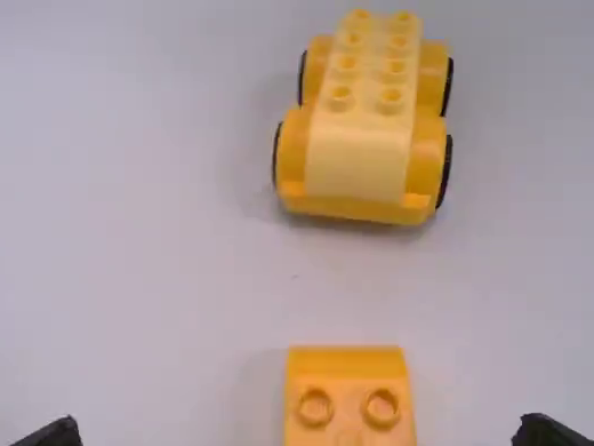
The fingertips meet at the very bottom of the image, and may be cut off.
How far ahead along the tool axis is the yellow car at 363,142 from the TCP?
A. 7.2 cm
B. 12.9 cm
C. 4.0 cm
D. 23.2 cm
A. 7.2 cm
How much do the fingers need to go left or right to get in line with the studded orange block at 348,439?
1.1 cm to the right
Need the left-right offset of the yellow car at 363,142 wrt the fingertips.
2.0 cm to the right
